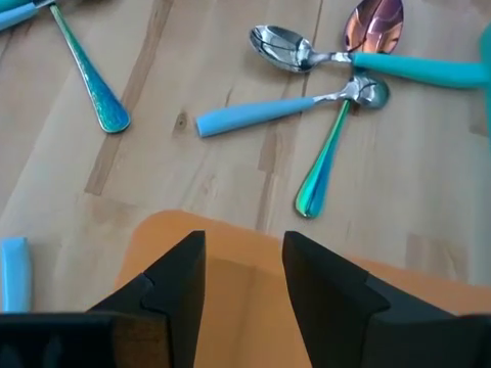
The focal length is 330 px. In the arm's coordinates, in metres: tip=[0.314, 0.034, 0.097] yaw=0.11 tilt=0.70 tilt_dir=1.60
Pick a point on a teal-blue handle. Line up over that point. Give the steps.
Teal-blue handle: at (441, 73)
Spot straight below the gripper: (221, 274)
Offset right in the picture ≈ 0.173 m
Offset up in the picture ≈ 0.151 m
Picture right, in the arm's axes = (cos(yaw), sin(yaw)) = (cos(0.11), sin(0.11)) = (0.994, 0.110)
Picture up, in the arm's axes = (-sin(yaw), cos(yaw)) = (-0.110, 0.994)
Move = offset right · picture right + offset up · picture up = 0.173 · (0.994, 0.110) + 0.151 · (-0.110, 0.994) = (0.155, 0.169) m
Goal = tip + move = (0.314, 0.034) + (0.155, 0.169) = (0.469, 0.203) m
Distance to move = √(0.155² + 0.169²) = 0.229 m
Lined up before moving (within 0.02 m)? 0.229 ≥ 0.02, so no
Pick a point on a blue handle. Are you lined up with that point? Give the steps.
Blue handle: at (227, 119)
Spot straight below the gripper: (221, 274)
Offset right in the picture ≈ 0.004 m
Offset up in the picture ≈ 0.104 m
Picture right, in the arm's axes = (cos(yaw), sin(yaw)) = (cos(0.11), sin(0.11)) = (0.994, 0.110)
Picture up, in the arm's axes = (-sin(yaw), cos(yaw)) = (-0.110, 0.994)
Move = offset right · picture right + offset up · picture up = 0.004 · (0.994, 0.110) + 0.104 · (-0.110, 0.994) = (-0.007, 0.104) m
Goal = tip + move = (0.314, 0.034) + (-0.007, 0.104) = (0.307, 0.138) m
Distance to move = √((-0.007)² + 0.104²) = 0.104 m
Lined up (within 0.02 m)? 0.104 ≥ 0.02, so no
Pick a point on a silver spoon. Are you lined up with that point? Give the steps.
Silver spoon: at (366, 90)
Spot straight below the gripper: (221, 274)
Offset right in the picture ≈ 0.113 m
Offset up in the picture ≈ 0.136 m
Picture right, in the arm's axes = (cos(yaw), sin(yaw)) = (cos(0.11), sin(0.11)) = (0.994, 0.110)
Picture up, in the arm's axes = (-sin(yaw), cos(yaw)) = (-0.110, 0.994)
Move = offset right · picture right + offset up · picture up = 0.113 · (0.994, 0.110) + 0.136 · (-0.110, 0.994) = (0.097, 0.148) m
Goal = tip + move = (0.314, 0.034) + (0.097, 0.148) = (0.411, 0.182) m
Distance to move = √(0.097² + 0.148²) = 0.177 m
Lined up (within 0.02 m)? 0.177 ≥ 0.02, so no
